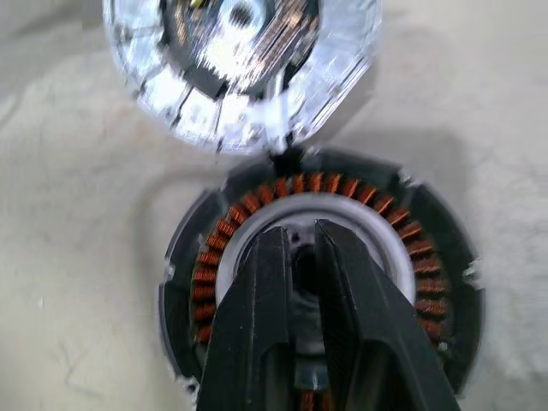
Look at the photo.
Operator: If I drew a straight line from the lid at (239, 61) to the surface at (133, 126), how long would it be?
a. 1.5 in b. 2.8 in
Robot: b
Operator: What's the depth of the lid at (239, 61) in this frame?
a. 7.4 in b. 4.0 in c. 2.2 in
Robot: b
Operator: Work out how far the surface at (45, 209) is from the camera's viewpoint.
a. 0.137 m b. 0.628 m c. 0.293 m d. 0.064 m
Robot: a
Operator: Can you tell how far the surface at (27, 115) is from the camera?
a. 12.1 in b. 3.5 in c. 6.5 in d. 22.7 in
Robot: c
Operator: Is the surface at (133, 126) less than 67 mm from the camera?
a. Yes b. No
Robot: b
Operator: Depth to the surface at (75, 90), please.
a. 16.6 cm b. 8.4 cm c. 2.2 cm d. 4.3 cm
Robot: a
